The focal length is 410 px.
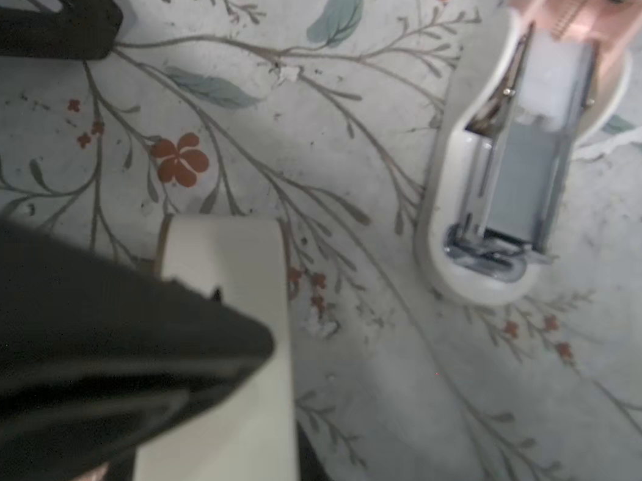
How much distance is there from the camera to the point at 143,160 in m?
0.104

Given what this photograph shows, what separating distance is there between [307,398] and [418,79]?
88 millimetres

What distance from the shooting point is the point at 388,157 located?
120 millimetres

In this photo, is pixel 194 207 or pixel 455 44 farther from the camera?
pixel 455 44

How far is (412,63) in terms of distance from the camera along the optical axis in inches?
4.98

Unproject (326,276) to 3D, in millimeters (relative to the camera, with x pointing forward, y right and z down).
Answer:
(111, 0, 8)

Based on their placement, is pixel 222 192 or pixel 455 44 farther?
pixel 455 44

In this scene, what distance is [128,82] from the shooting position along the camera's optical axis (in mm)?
106

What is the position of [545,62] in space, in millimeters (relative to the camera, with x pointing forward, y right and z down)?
(108, 50, -39)

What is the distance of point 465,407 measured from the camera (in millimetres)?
114

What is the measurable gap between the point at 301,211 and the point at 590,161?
81mm

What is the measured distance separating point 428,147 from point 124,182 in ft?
0.276

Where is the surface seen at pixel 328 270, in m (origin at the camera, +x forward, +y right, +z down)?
(0.111, 0.001, 0.007)

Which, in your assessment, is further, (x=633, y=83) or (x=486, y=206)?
(x=633, y=83)

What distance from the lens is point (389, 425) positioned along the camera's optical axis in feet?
0.356

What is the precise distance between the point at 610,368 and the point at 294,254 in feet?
0.264

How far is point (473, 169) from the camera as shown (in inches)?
4.39

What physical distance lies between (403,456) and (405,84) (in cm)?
9.1

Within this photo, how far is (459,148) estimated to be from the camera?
114mm

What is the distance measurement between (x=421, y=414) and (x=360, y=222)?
4.5 centimetres

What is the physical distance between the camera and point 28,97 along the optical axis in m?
0.098
